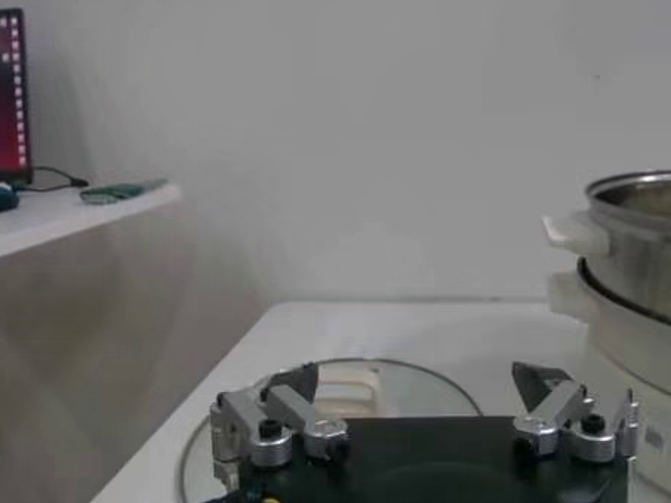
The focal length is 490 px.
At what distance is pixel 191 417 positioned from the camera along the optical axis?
1.738ft

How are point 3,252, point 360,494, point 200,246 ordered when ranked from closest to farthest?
point 360,494 → point 3,252 → point 200,246

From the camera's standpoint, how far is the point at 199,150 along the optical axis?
0.786m

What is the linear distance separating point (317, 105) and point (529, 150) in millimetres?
311

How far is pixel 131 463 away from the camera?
473 millimetres

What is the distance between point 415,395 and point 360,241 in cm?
30.8

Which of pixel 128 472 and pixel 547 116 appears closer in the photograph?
pixel 128 472

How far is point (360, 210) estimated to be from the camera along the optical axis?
0.749 metres

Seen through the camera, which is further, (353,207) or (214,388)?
(353,207)

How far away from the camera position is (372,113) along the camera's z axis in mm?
702

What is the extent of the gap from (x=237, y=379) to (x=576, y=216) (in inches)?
16.54

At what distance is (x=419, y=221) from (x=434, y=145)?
0.375ft

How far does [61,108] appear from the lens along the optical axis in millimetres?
823

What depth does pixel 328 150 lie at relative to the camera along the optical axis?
2.409 ft

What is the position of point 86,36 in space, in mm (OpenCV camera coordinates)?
(-371, -324, 778)

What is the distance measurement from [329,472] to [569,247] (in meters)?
0.295

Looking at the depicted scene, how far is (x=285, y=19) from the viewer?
27.36 inches

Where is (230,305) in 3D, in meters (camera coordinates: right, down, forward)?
(-0.176, 0.092, 0.855)

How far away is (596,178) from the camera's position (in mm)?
649

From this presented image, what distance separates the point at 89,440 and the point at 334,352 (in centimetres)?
67.5

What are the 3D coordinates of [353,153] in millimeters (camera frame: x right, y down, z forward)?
(28, -146, 726)

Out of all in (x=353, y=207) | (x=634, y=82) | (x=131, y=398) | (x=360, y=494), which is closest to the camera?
(x=360, y=494)
